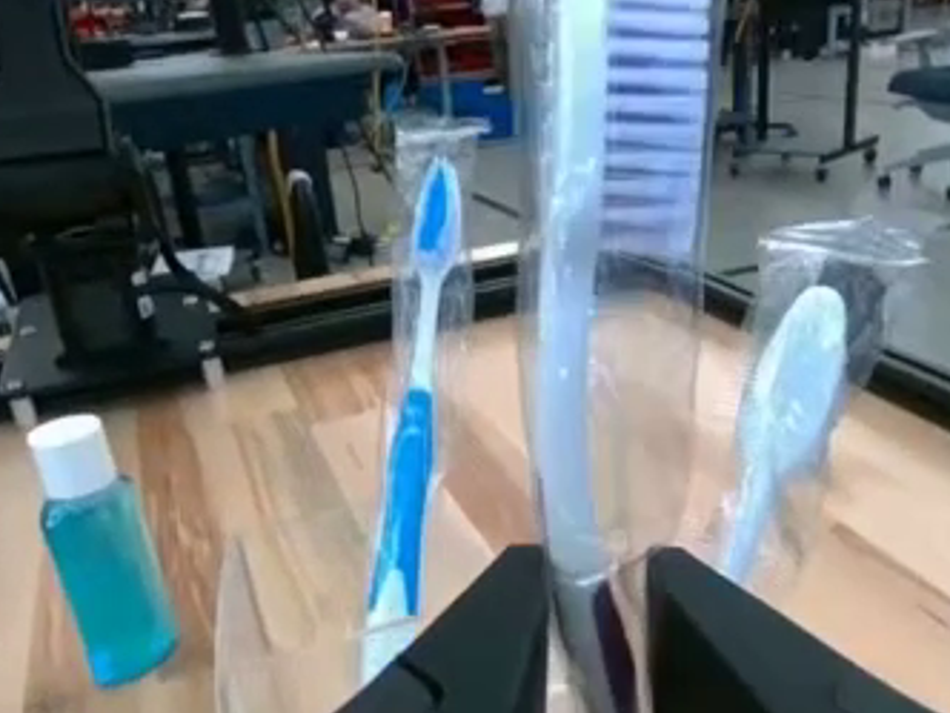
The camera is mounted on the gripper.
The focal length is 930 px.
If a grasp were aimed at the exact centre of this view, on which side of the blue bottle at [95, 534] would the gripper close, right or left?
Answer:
right
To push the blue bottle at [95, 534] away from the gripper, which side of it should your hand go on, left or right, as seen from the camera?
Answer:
right
